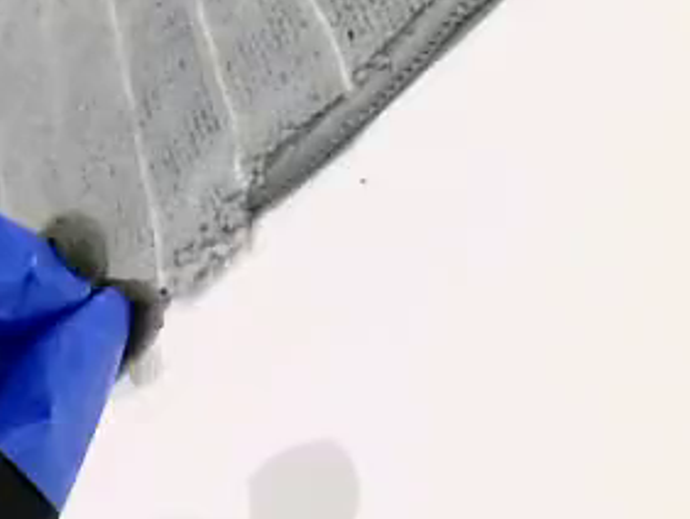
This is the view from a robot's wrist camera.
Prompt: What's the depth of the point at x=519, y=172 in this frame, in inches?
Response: It's roughly 6 inches from the lens.

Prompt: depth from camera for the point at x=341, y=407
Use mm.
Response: I'd say 156 millimetres.

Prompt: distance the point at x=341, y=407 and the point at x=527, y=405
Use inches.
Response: Looks like 1 inch.

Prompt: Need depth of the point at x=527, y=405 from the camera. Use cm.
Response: 14 centimetres.

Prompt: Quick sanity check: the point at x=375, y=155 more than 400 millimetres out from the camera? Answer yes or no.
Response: no

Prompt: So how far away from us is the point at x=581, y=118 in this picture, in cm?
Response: Approximately 14 centimetres.

